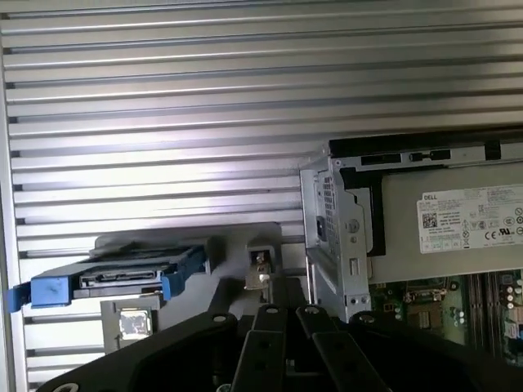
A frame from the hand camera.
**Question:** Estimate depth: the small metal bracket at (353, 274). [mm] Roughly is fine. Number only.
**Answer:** 211

